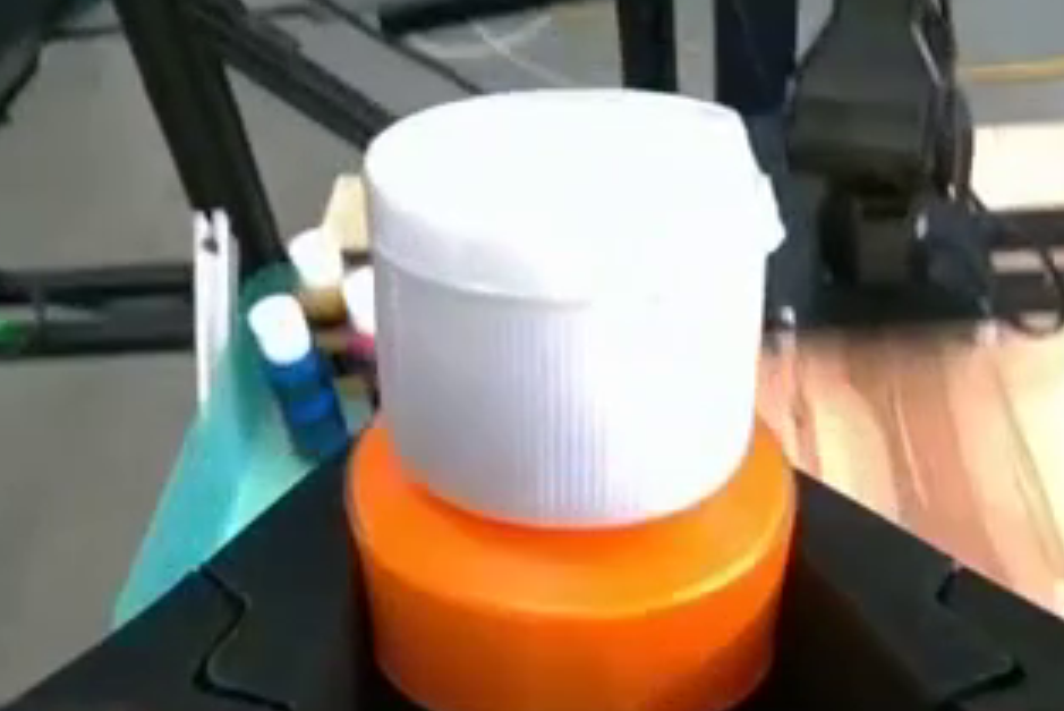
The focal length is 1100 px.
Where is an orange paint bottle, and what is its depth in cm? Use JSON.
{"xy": [562, 559], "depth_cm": 7.2}
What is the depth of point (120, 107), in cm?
286.4
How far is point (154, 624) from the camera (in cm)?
6.6
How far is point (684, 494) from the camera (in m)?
0.07
